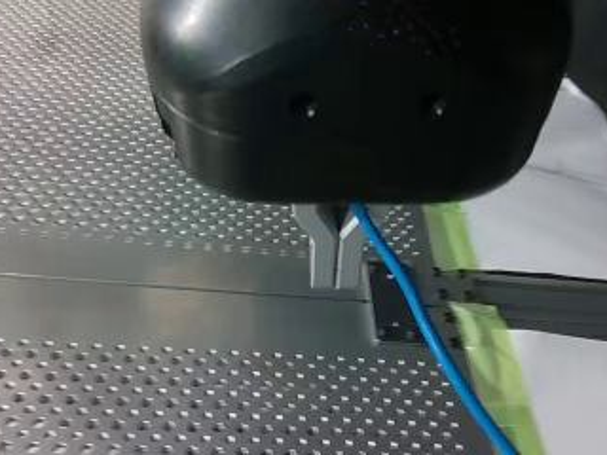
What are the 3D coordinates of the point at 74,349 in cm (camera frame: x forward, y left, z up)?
(49.3, 19.7, -10.6)

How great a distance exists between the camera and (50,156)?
64.0 cm

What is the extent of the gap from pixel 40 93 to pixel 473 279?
1.829 feet

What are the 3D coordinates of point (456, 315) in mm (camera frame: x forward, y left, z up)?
(599, -158, -92)

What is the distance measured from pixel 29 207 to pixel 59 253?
0.069m

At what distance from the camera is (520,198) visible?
0.755m

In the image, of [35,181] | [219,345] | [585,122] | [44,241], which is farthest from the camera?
[585,122]

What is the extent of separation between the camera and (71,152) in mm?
650

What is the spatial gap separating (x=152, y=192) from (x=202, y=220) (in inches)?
2.61

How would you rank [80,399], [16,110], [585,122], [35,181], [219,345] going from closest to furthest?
[80,399] → [219,345] → [35,181] → [16,110] → [585,122]

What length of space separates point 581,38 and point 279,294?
0.769 m

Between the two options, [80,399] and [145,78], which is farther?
[145,78]

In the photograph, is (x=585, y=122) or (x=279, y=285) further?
(x=585, y=122)

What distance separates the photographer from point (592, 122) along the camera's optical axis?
93.7 cm

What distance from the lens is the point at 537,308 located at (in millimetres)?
633

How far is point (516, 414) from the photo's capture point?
53.5 centimetres

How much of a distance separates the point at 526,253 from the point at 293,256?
28.3 cm

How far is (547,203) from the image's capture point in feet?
2.485

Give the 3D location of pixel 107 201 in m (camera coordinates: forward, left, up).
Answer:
(0.611, 0.209, 0.027)

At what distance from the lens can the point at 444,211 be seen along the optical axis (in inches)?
27.77

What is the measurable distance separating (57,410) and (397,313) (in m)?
0.323

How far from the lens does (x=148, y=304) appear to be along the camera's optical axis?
0.537 metres

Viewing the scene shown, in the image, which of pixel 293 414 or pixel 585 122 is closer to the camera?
pixel 293 414
